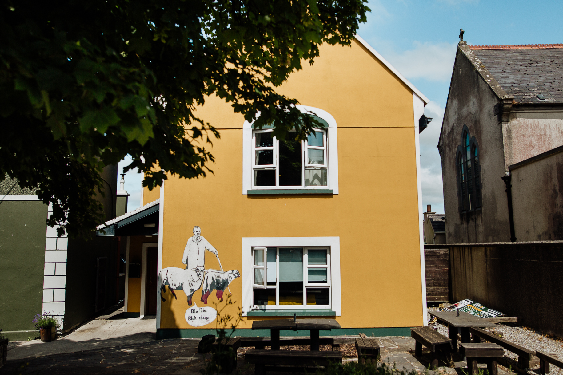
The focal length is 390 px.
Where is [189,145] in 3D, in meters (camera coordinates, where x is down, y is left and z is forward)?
(-0.54, 1.18, 4.94)

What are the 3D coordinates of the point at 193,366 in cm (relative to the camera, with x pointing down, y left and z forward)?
(321, 157, 689)

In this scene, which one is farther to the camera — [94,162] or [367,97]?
[367,97]

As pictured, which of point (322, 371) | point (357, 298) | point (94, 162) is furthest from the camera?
point (357, 298)

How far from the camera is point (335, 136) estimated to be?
963cm

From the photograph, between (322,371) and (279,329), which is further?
(279,329)

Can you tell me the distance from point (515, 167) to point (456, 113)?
660 centimetres

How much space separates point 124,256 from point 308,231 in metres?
10.5

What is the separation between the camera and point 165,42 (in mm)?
4052

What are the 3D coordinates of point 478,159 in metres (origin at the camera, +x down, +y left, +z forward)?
(-1.34, -9.26, 18.15)

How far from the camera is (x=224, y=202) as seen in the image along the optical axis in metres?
9.50

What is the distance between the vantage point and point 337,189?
9450mm

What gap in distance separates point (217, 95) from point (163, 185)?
4851 mm

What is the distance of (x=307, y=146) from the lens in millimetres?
9633

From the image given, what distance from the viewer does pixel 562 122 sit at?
50.5 ft

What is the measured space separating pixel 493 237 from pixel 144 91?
17.6 meters

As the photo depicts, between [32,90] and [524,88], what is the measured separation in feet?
62.1

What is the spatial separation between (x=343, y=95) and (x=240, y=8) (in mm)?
5227

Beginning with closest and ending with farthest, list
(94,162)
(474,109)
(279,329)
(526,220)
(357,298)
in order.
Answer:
(94,162) < (279,329) < (357,298) < (526,220) < (474,109)

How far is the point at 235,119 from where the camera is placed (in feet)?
32.0

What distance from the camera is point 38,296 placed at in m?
9.95

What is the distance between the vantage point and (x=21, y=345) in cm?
927
